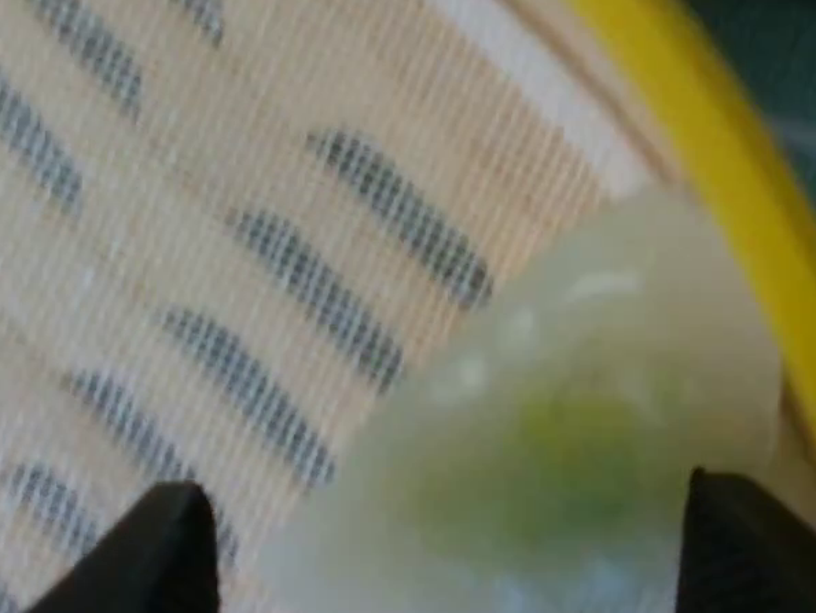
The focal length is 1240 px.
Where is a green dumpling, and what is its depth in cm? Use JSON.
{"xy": [488, 529], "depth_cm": 14.4}
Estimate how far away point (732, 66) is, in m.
0.172
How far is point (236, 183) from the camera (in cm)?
15.4
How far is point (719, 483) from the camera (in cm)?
11.3
